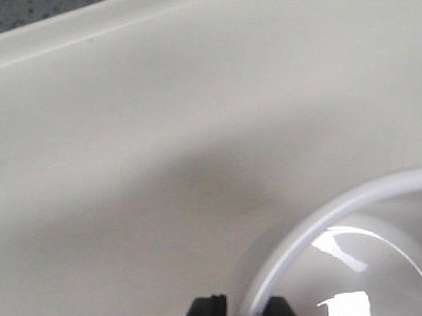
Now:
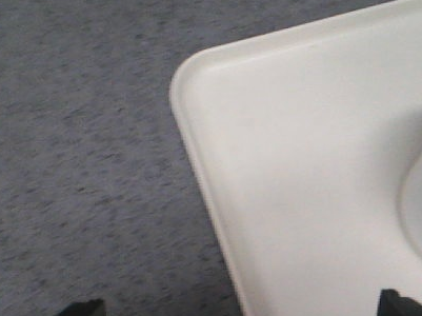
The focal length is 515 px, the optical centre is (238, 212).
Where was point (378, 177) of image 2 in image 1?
[190, 225]
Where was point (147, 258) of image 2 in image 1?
out of view
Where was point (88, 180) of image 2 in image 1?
out of view
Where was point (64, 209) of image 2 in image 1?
out of view
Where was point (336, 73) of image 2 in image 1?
[127, 79]
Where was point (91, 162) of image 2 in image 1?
out of view
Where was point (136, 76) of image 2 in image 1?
out of view
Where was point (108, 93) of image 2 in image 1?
out of view
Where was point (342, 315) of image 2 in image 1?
out of view
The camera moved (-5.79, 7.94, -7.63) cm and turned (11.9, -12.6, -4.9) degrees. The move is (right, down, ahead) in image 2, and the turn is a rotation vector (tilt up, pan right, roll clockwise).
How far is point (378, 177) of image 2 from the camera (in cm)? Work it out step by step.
Match in image 1: (190, 225)
Lens distortion: small
With the camera's turn undone = (190, 225) rotated by (-11.9, 12.6, 4.9) degrees = (299, 335)
Shift in y = 335 - 177 = 158 px
Pixels from centre = 335 - 212 = 123 px
Depth = (focal length · move down - pixels from centre · move ahead) / shift = (515 · 7.94 - 123 · (-7.63)) / 158 = (4089.1 - (-938.49)) / 158 = 5027.59 / 158 = 31.8 cm
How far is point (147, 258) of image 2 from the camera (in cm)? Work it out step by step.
Match in image 1: out of view, so can't triangulate
Estimated depth ≈ 30.2 cm
